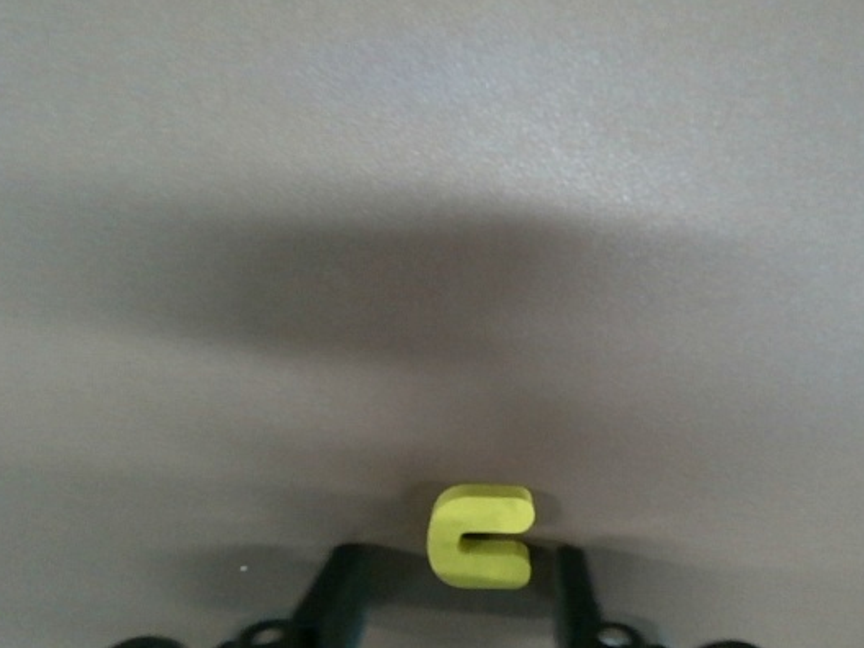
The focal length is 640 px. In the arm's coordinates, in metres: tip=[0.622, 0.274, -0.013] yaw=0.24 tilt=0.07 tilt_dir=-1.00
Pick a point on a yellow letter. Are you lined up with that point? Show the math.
Yellow letter: pixel (486, 563)
Where the gripper would land: (464, 583)
Error right in the image ≈ 0.006 m
Error up in the image ≈ 0.013 m
Image right, in the arm's axes = (cos(yaw), sin(yaw)) = (cos(0.24), sin(0.24)) = (0.971, 0.238)
Image up, in the arm's axes = (-sin(yaw), cos(yaw)) = (-0.238, 0.971)
Move = error right × image right + error up × image up = 0.006 × (0.971, 0.238) + 0.013 × (-0.238, 0.971) = (0.003, 0.014) m
Target = tip + move = (0.622, 0.274) + (0.003, 0.014) = (0.625, 0.288) m
Distance to move = √(0.003² + 0.014²) = 0.014 m
Lined up (within 0.02 m)? 0.014 < 0.02, so yes
